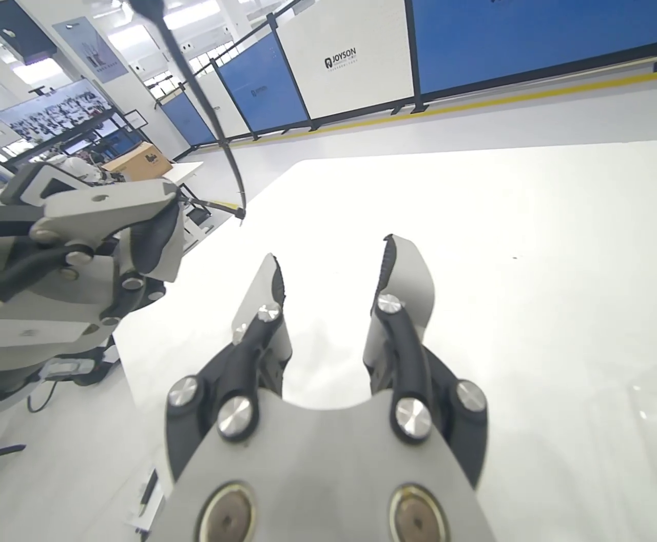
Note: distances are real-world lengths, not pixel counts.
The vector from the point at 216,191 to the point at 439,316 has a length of 9.8 feet.
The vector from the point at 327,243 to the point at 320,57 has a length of 9.1 feet.
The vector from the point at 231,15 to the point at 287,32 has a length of 7.5 feet.
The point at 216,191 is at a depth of 8.8 feet.
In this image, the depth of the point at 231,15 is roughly 11.7 feet.
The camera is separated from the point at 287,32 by 7.5 feet.
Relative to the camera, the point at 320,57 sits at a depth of 7.6 feet.
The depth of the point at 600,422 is 0.5 feet.
